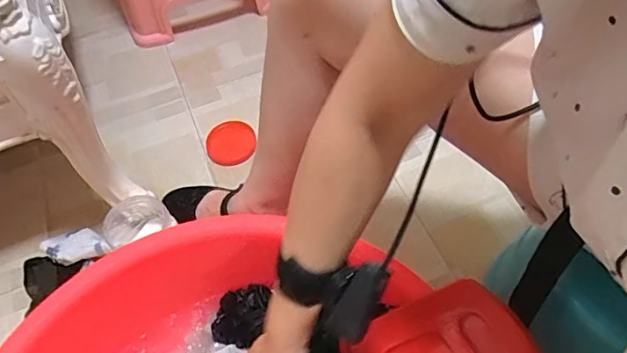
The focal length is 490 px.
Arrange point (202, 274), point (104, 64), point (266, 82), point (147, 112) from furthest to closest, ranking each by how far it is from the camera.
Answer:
point (104, 64) → point (147, 112) → point (202, 274) → point (266, 82)

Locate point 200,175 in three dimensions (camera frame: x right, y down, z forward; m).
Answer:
(-0.216, -0.003, 0.948)

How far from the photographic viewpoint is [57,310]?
0.60 m

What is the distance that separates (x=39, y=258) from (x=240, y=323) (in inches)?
15.23

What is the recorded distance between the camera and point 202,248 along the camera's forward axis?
0.66 metres

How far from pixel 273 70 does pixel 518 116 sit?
10.43 inches

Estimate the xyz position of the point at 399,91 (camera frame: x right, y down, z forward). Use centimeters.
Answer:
(6.0, -5.9, 34.6)

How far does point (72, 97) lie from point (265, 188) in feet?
0.89

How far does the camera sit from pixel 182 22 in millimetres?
1197

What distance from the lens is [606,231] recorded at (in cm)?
28.6

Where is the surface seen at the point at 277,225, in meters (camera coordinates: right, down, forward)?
(-0.046, 0.063, 0.642)

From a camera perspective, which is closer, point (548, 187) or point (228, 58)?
point (548, 187)

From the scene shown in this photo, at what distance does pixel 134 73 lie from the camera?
109.8cm

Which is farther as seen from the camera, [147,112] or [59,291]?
[147,112]

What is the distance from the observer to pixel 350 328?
419 millimetres

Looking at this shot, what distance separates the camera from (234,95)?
3.396 ft

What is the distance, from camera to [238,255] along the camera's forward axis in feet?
2.22

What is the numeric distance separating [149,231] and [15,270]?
0.25 meters

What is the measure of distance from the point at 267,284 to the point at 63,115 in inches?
13.78

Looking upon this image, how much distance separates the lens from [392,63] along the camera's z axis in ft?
1.11

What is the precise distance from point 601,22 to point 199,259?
536 millimetres

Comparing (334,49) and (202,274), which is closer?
(334,49)

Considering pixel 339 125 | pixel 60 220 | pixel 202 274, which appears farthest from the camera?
pixel 60 220
